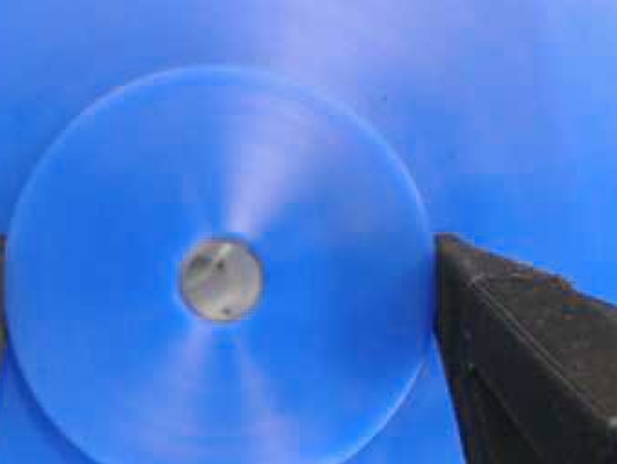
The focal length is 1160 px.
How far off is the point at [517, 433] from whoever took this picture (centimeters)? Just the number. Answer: 13.9
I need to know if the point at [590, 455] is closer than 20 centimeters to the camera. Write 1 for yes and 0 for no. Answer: 1
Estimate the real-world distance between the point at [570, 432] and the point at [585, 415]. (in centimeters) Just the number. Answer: 0.6
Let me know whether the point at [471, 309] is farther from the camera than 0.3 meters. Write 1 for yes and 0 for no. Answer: 0
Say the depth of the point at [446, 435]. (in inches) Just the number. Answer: 7.6
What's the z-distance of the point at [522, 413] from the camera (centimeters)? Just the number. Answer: 12.6
